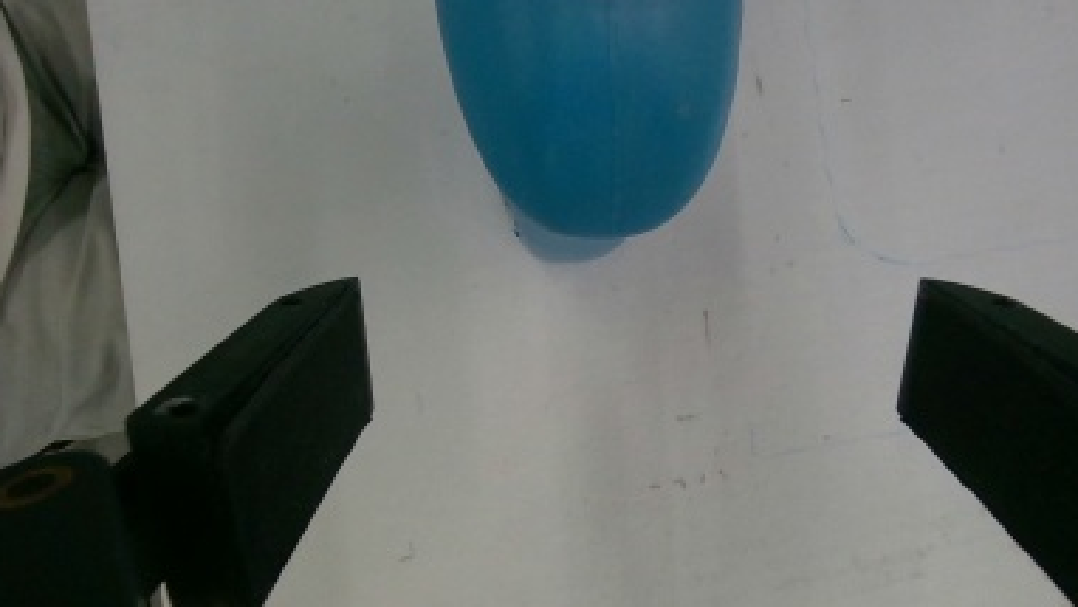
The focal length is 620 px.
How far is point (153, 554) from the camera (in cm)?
6.3
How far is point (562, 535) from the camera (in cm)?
25.5
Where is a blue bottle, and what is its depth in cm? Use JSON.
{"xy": [594, 21], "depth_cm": 9.3}
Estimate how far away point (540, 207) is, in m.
0.114
